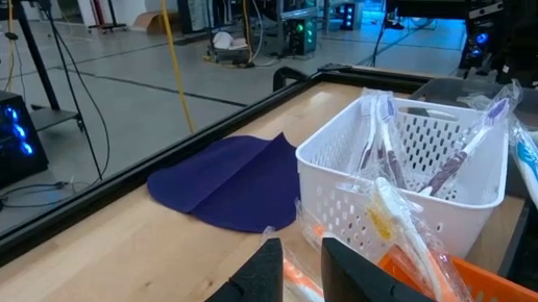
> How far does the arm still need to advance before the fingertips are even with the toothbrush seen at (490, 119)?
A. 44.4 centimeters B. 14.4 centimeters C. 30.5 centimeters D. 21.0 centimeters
D
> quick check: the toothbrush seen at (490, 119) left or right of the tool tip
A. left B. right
B
